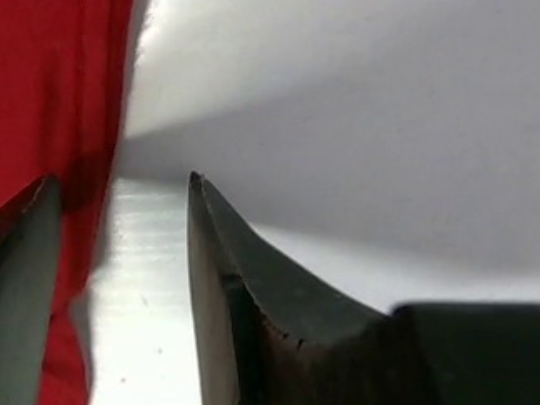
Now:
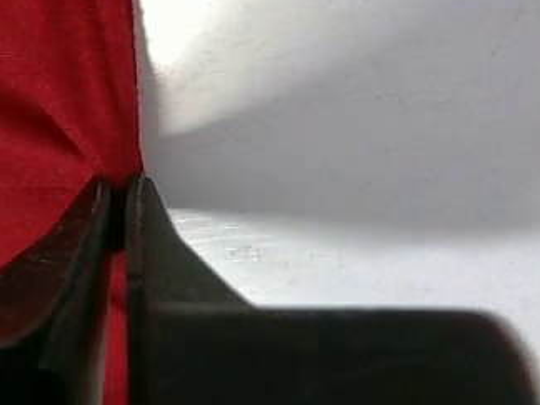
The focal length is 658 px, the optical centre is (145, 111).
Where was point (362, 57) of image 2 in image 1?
[484, 214]
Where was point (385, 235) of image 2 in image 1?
hidden
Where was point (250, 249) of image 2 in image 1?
hidden
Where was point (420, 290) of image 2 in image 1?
out of view
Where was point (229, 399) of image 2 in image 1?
on the gripper
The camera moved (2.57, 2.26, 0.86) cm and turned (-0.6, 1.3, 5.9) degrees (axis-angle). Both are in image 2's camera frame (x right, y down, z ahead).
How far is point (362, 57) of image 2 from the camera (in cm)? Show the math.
Same point in image 1: (484, 214)
Lens distortion: small
With the camera's turn undone = (484, 214) rotated by (0.6, -1.3, -5.9) degrees = (473, 172)
Shift in y = 172 - 57 = 115 px
Pixels from centre = 172 - 111 = 61 px
Depth = (focal length * move down - pixels from centre * move ahead) / shift = (658 * 2.26 - 61 * 0.86) / 115 = (1487.08 - 52.46) / 115 = 1434.62 / 115 = 12.5 cm
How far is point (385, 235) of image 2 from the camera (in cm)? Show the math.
Same point in image 1: hidden, so can't triangulate
Depth by eye: about 14.2 cm
